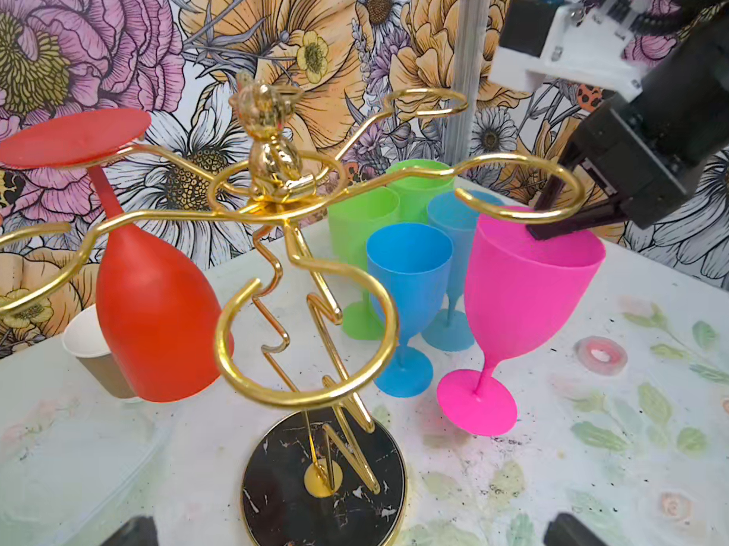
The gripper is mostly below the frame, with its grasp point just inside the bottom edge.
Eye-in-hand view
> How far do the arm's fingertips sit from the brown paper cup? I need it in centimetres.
44.2
